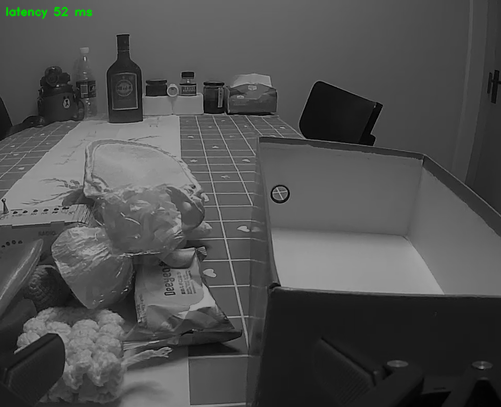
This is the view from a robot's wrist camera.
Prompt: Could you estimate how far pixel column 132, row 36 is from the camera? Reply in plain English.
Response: The scene depth at pixel column 132, row 36 is 1.087 m.

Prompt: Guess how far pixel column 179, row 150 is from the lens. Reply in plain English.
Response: Relative to the camera, pixel column 179, row 150 sits at a depth of 0.775 m.

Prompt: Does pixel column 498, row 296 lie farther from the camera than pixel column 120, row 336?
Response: No

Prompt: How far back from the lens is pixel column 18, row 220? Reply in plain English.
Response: Pixel column 18, row 220 has a depth from the camera of 0.309 m.

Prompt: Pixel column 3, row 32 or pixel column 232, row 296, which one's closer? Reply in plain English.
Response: Pixel column 232, row 296 and pixel column 3, row 32 differ in depth, and the closer of them is pixel column 232, row 296.

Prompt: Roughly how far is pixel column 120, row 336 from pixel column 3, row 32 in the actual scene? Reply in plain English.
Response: From pixel column 120, row 336 to pixel column 3, row 32 it is 1.203 m.

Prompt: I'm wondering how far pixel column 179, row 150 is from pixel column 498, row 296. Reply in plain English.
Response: The actual distance between pixel column 498, row 296 and pixel column 179, row 150 is close to 0.677 m.

